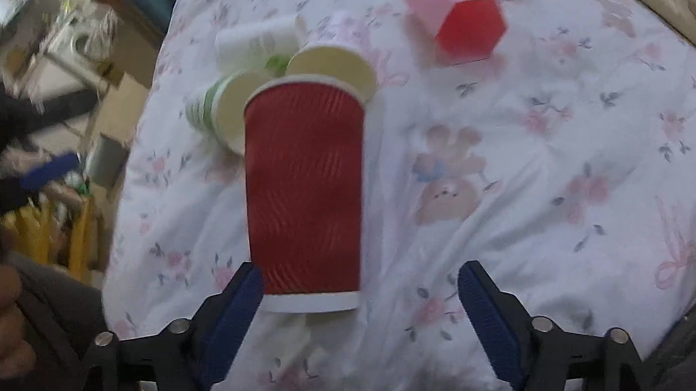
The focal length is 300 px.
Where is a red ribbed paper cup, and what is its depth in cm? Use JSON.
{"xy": [304, 124], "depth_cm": 16.1}
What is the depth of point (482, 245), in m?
0.165
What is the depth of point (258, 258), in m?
0.150
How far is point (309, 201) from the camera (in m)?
0.155
